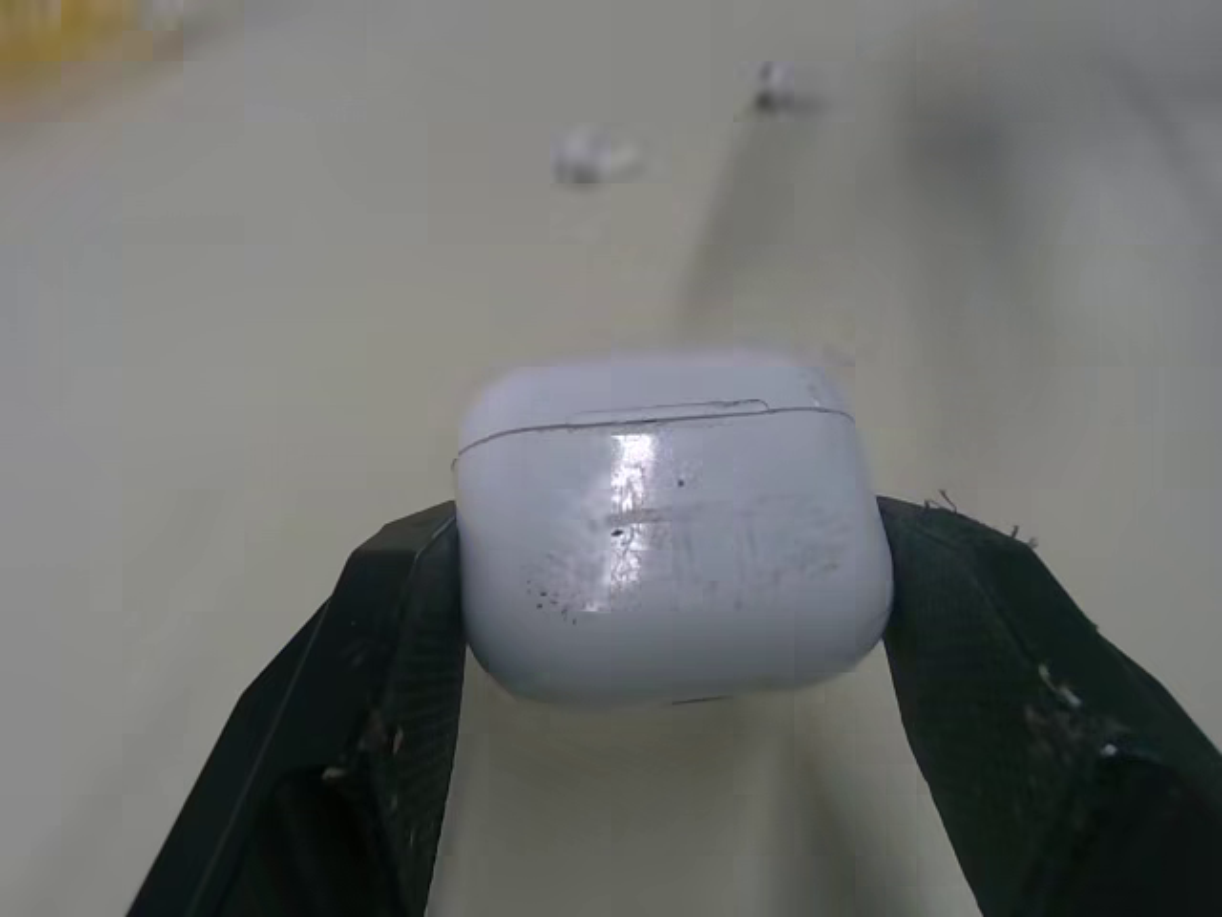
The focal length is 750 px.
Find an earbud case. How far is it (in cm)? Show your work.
Location: (674, 528)
Opposite edges: (460, 543), (879, 514)
Size in pixels = √((879 - 460)² + (543 - 514)²) = 420 px
Actual size ≈ 4.9 cm
Depth = focal length · actual size / size in pixels = 750 · 4.9 / 420 = 8.8 cm
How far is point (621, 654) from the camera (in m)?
0.08
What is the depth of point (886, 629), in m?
0.09
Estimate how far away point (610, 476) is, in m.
0.09
